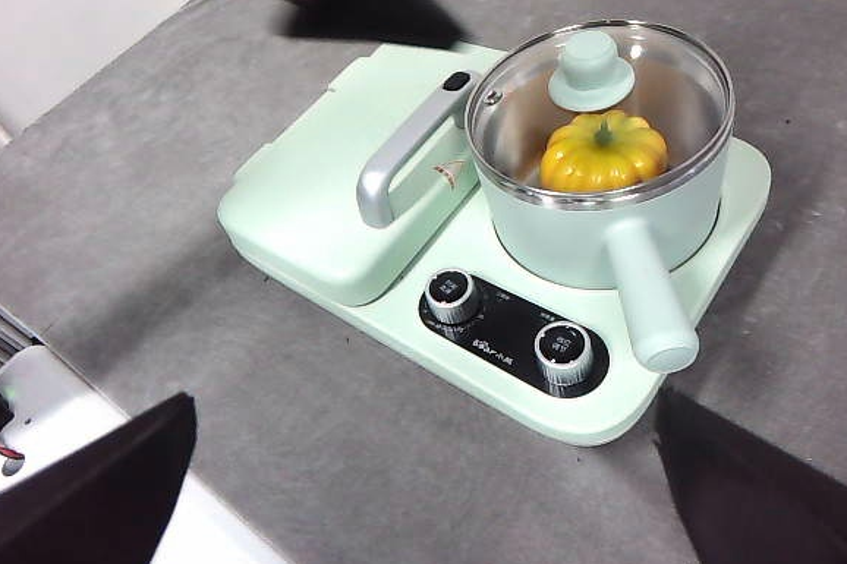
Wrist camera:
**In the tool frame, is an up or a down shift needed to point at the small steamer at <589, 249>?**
down

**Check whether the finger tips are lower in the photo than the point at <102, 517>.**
no

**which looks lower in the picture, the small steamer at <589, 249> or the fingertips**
the fingertips

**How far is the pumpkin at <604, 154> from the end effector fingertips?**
roughly 334 millimeters

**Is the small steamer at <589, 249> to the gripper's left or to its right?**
right

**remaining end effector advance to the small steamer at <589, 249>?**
roughly 264 millimeters

